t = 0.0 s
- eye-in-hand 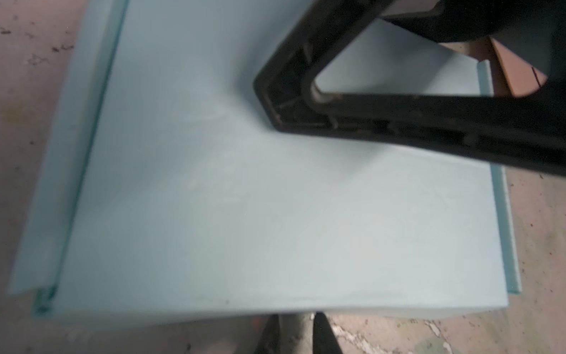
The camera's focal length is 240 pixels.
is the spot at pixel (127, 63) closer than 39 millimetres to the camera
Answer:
no
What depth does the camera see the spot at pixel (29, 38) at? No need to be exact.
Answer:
~102 millimetres
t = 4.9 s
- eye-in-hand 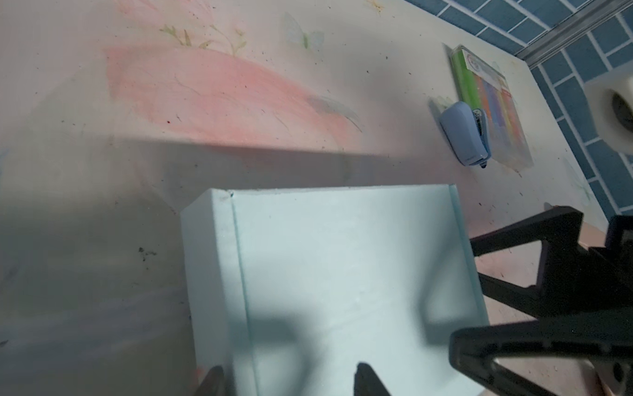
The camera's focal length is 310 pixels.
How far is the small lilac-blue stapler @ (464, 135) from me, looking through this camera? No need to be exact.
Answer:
~330 millimetres
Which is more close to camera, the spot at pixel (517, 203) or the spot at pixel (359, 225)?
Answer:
the spot at pixel (359, 225)
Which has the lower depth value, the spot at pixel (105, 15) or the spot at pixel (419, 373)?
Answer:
the spot at pixel (419, 373)
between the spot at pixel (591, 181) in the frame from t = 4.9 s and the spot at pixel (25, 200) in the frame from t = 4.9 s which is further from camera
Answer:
the spot at pixel (591, 181) in the frame from t = 4.9 s
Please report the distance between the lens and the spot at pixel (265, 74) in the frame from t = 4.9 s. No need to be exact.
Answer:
~221 millimetres
